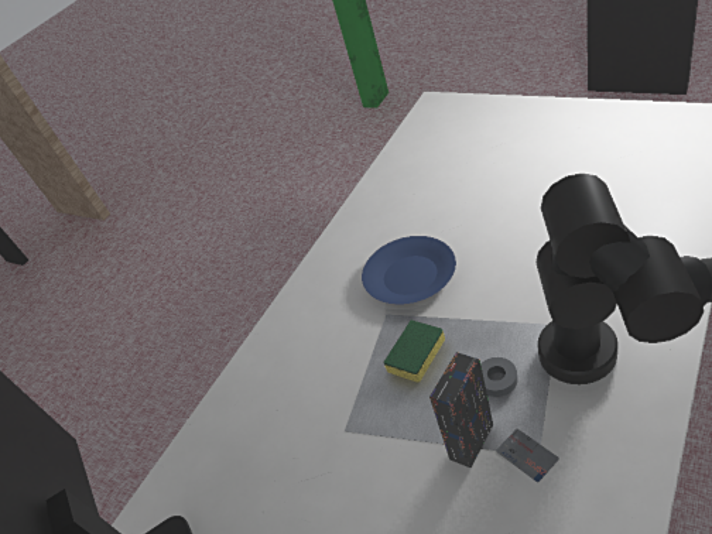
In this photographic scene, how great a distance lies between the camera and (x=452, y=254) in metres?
1.332

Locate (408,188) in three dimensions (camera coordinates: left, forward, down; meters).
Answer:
(-0.132, 1.570, -0.187)

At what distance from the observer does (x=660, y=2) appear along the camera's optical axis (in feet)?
7.781

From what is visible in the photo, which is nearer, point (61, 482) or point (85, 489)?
point (61, 482)

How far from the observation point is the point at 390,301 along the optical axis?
1286 mm

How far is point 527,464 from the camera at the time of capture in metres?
0.983

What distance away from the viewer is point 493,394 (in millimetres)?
1085

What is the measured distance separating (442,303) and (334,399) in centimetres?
28.7

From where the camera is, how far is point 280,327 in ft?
4.423

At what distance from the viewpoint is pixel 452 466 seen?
1.017m

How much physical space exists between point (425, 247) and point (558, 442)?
1.741 ft

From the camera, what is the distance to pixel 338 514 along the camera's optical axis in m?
1.013

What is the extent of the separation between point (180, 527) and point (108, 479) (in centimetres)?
102.2

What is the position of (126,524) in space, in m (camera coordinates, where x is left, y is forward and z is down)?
(0.382, 1.108, 0.434)

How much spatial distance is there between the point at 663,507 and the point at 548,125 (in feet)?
3.309
